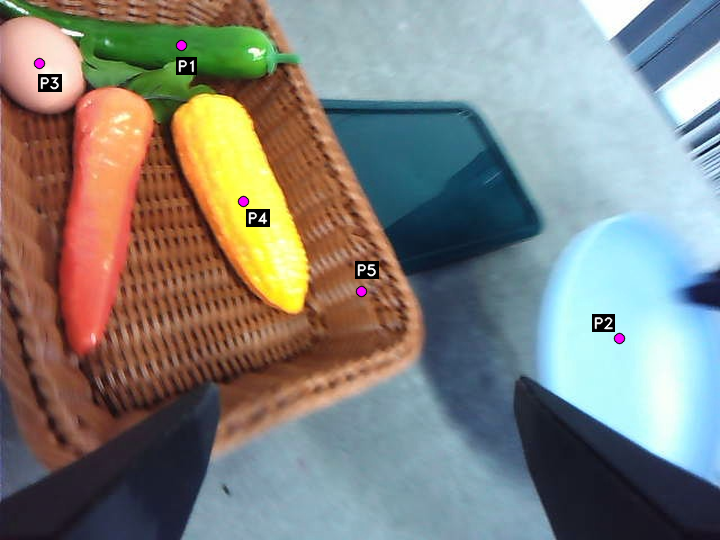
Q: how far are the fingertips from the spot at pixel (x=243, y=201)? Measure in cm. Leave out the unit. 18.7
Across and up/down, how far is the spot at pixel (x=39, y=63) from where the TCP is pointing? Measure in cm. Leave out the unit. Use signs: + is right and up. (-17.0, 7.9)
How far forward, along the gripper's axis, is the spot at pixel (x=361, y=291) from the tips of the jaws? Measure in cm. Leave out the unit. 18.1
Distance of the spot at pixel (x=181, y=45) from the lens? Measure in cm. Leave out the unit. 31.5
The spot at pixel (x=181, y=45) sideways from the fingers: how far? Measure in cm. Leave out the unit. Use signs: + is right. -11.6
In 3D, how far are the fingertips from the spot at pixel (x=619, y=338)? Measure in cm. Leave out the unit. 27.3
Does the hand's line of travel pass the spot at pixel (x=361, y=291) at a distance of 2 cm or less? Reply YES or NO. NO
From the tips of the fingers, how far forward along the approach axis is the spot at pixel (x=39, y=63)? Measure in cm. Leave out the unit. 17.9
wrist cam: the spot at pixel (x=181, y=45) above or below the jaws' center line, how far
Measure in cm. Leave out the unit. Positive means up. 9.0
